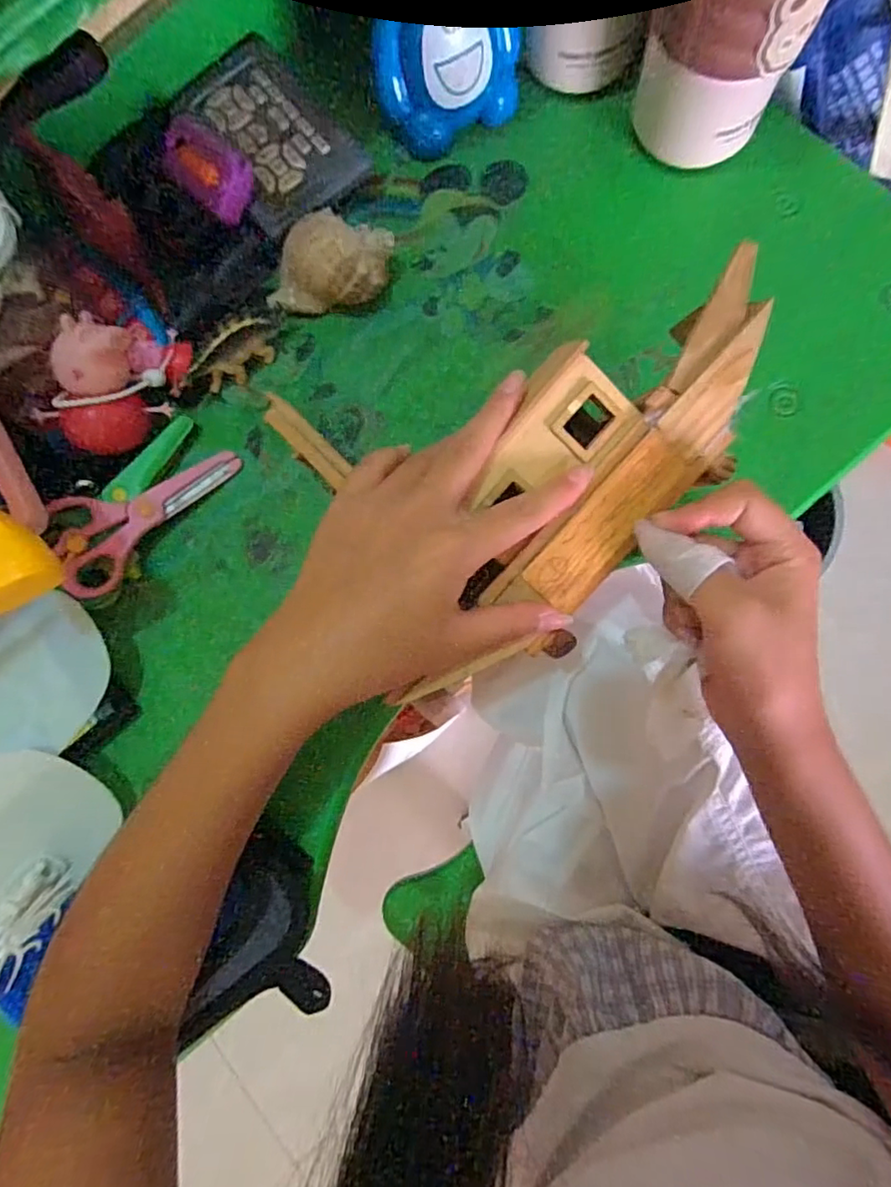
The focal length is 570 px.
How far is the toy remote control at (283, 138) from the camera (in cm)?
36.9
